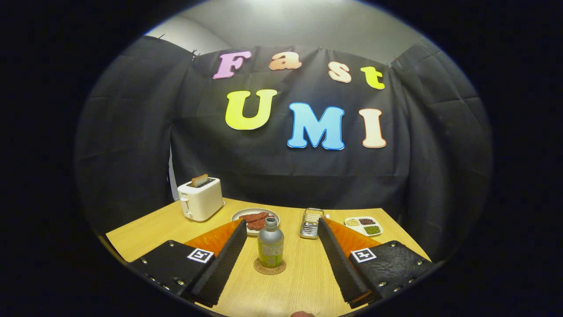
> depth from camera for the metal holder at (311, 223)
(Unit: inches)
~18.3 in
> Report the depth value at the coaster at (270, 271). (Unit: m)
~0.282 m
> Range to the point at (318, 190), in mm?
~799 mm
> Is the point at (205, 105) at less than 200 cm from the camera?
Yes
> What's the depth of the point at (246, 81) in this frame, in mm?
~815 mm
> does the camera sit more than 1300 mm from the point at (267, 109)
No
